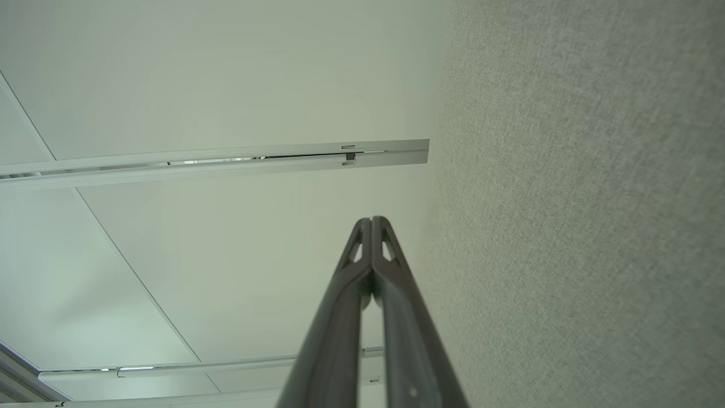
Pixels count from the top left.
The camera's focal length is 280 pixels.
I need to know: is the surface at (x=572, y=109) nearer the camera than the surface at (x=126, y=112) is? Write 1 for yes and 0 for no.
1
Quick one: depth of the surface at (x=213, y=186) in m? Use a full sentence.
The surface at (x=213, y=186) appears at a camera distance of 0.722 m.
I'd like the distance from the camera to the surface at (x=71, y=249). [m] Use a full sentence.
From the viewpoint of this photo, the surface at (x=71, y=249) is 0.764 m away.
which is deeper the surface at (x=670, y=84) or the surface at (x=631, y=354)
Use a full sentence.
Of the surface at (x=670, y=84) and the surface at (x=631, y=354), the more remote from the camera is the surface at (x=631, y=354).
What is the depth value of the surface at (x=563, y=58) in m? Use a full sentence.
The estimated depth of the surface at (x=563, y=58) from the camera is 0.146 m.
